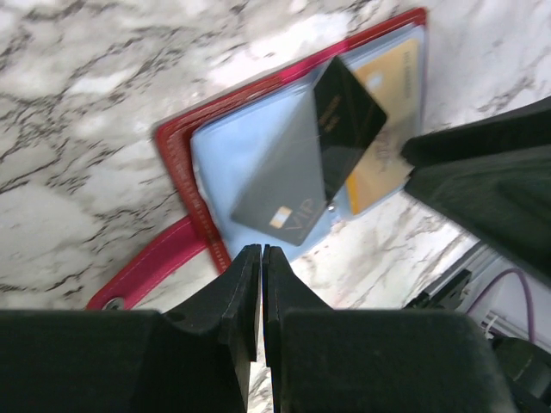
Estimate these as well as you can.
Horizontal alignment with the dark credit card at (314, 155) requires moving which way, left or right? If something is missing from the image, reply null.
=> right
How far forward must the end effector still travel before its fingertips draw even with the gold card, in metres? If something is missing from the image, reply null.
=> 0.072
